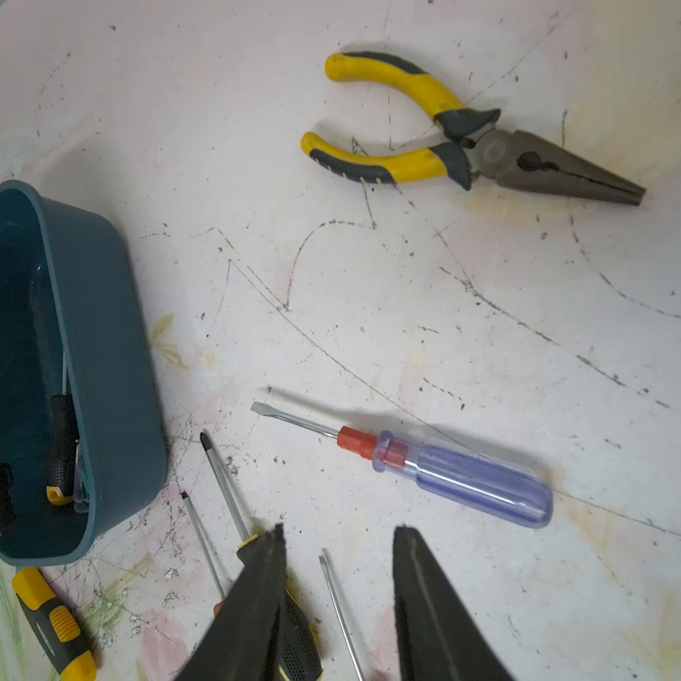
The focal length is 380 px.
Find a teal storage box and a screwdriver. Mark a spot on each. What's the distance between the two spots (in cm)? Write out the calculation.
Teal storage box: pixel (40, 294), depth ≈ 35.9 cm
Screwdriver: pixel (494, 488), depth ≈ 17.1 cm
Difference across the image ≈ 36.3 cm
Depth difference = 35.9 − 17.1 = 18.8 cm
Straight-line distance = √(difference across the image² + depth difference²) = √(36.3² + 18.8²) = 40.9 cm
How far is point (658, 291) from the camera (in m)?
0.156
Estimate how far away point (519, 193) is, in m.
0.178
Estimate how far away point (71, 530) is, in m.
0.301
